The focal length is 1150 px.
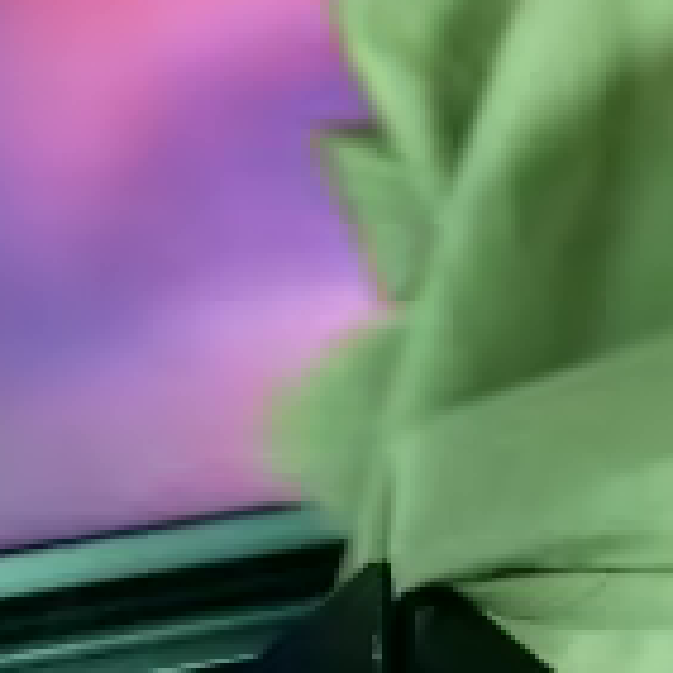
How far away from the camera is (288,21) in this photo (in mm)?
272

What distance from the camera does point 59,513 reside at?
12.27 inches

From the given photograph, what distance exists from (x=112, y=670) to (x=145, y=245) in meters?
0.126

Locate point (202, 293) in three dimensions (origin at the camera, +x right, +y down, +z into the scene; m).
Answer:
(-0.034, -0.011, 0.294)

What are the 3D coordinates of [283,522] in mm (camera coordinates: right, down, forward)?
(-15, 52, 316)

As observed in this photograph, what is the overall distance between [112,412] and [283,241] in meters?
0.065

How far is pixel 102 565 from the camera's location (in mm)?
319

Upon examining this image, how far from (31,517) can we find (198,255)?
0.288ft

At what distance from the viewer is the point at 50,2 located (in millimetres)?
269

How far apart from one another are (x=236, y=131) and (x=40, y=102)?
4.7cm

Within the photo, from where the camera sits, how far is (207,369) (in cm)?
30.1

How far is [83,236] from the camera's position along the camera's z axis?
28.7 centimetres

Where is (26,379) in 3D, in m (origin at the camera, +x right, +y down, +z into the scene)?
(-0.080, 0.011, 0.297)

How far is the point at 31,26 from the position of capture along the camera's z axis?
0.271 meters

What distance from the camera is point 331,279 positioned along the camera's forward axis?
29.4cm

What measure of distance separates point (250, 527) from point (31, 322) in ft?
0.269

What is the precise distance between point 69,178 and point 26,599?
12.2cm

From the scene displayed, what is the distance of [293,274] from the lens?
11.55 inches
